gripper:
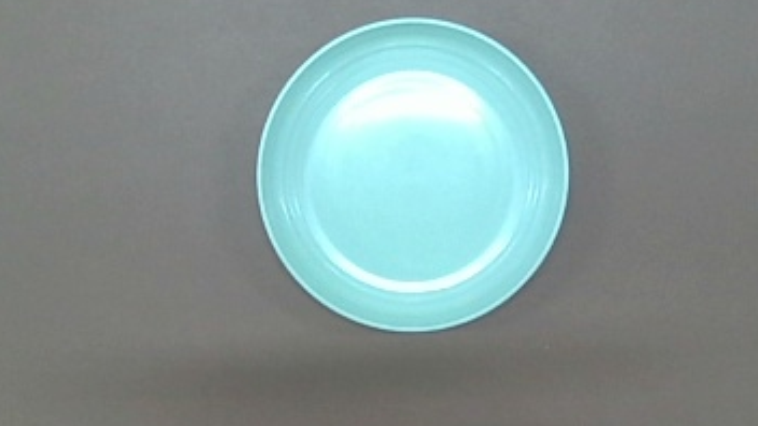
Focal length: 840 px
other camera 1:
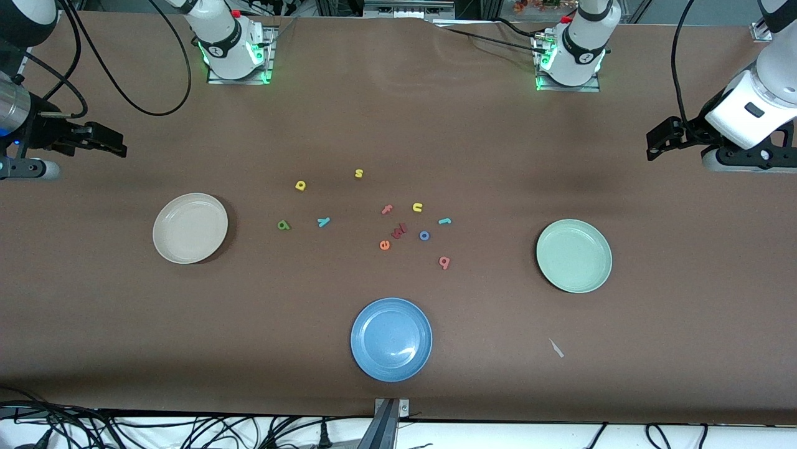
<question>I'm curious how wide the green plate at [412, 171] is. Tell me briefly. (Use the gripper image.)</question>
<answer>To fit around the green plate at [412, 171], the fingers should spread 19.8 centimetres.</answer>
